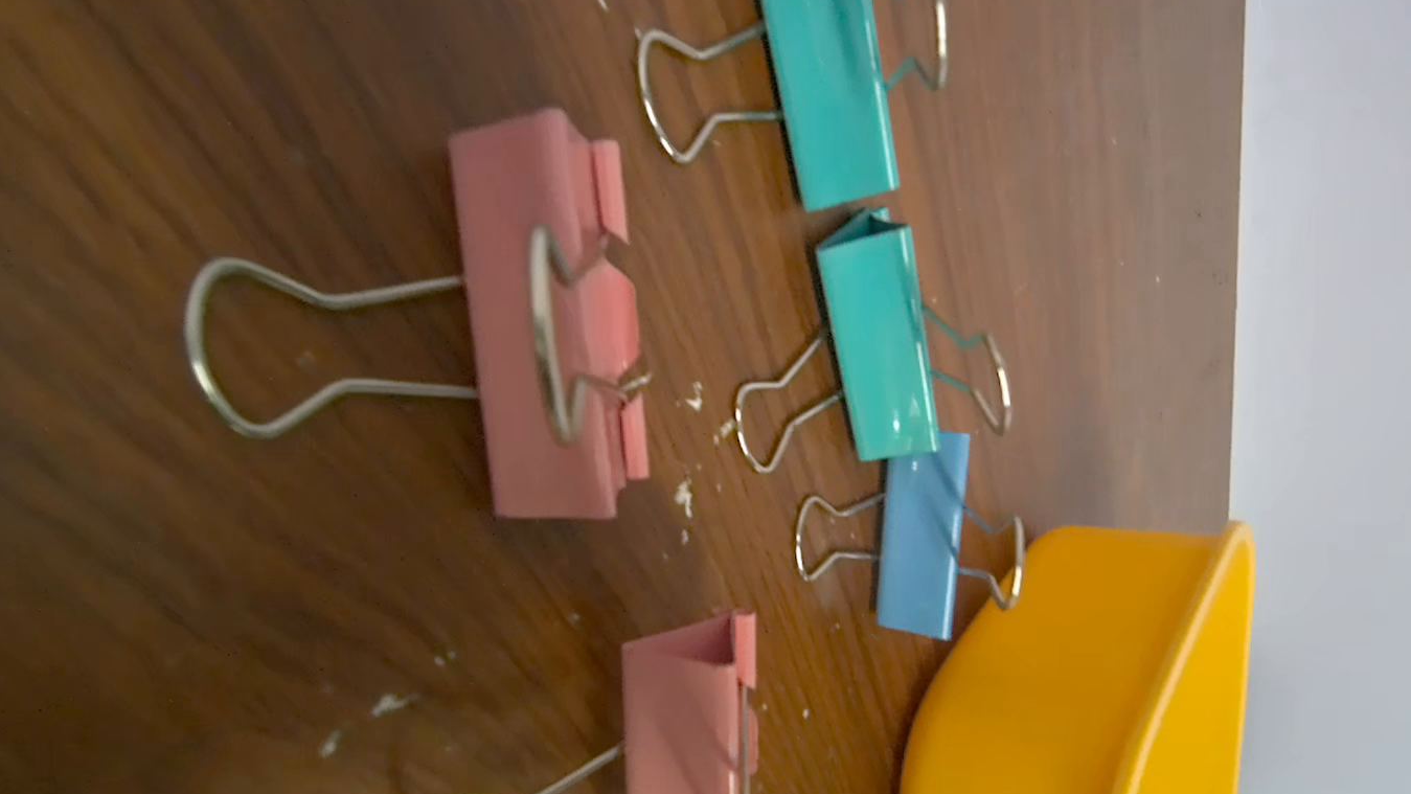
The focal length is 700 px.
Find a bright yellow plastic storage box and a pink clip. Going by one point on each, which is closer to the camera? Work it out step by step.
Bright yellow plastic storage box: at (1080, 718), depth ≈ 18.3 cm
Pink clip: at (529, 168), depth ≈ 9.5 cm
Compare the depths: 9.5 < 18.3
Answer: pink clip
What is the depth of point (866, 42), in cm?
13.7
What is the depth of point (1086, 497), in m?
0.323
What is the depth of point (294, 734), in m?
0.099
